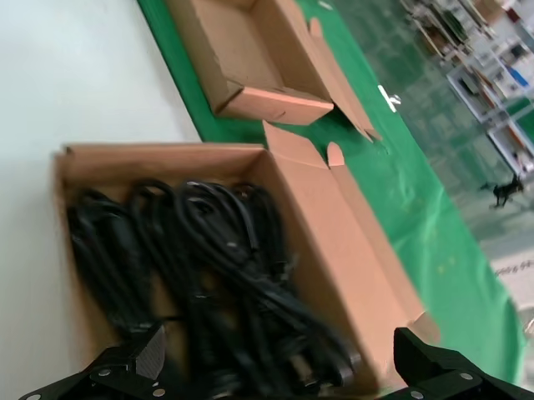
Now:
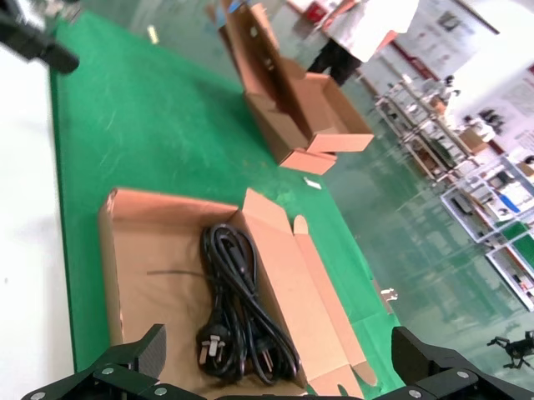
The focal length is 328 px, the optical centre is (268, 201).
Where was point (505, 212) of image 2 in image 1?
[513, 88]
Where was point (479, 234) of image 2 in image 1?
[483, 114]
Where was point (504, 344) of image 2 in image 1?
[493, 187]
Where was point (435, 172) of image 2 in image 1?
[444, 50]
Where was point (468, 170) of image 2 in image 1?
[480, 44]
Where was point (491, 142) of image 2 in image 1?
[510, 10]
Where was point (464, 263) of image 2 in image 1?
[466, 144]
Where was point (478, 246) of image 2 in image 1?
[481, 126]
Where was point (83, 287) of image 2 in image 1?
[157, 16]
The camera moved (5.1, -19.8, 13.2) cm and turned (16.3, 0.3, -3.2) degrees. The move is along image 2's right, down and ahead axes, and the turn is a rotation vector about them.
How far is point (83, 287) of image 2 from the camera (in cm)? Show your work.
Same point in image 1: (157, 16)
Lens distortion: small
Corrected for the turn = (157, 16) rotated by (-16.3, -0.3, 3.2) degrees = (174, 119)
Shift in y = 119 - 287 = -168 px
Pixels from centre = 119 - 201 = -82 px
Depth = (focal length * move down - pixels from centre * move ahead) / shift = (328 * (-19.8) - (-82) * 13.2) / (-168) = (-6494.4 - (-1082.4)) / (-168) = -5412 / (-168) = 32.2 cm
